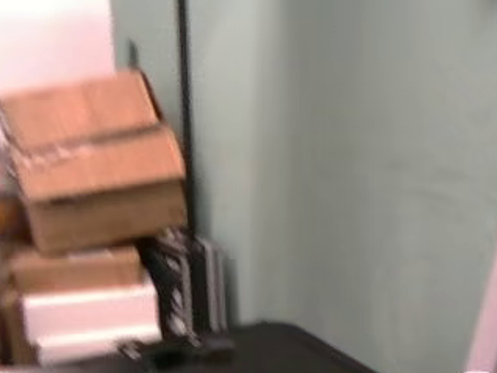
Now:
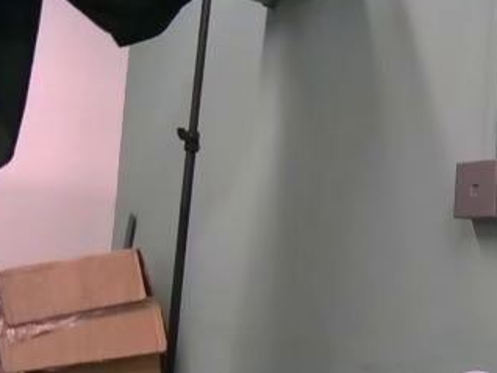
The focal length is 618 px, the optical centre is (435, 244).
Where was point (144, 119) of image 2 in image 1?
out of view
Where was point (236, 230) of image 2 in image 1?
[241, 38]
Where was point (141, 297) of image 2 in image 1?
[152, 121]
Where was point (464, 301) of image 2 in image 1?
[495, 77]
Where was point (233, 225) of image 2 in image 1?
[238, 34]
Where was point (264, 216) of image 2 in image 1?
[270, 17]
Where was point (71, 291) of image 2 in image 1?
[79, 116]
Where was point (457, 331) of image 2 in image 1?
[487, 111]
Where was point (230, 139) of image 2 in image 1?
out of view
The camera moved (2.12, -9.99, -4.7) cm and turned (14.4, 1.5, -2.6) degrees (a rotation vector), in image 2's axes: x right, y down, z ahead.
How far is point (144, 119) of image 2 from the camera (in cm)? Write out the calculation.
Same point in image 1: out of view, so can't triangulate
Depth by eye ≈ 221.9 cm
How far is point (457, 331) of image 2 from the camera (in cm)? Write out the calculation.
Same point in image 1: (487, 111)
Lens distortion: small
Corrected for the turn = (487, 111) rotated by (-14.4, -1.5, 2.6) degrees = (472, 270)
Disparity in y = 270 − 331 = -61 px
Pixels from centre = 270 − 244 = 26 px
Depth = (focal length × move down − pixels from centre × move ahead) ÷ disparity = (618 × (-9.99) − 26 × (-4.7)) ÷ (-61) = (-6173.82 − (-122.2)) ÷ (-61) = -6051.62 ÷ (-61) = 99.2 cm
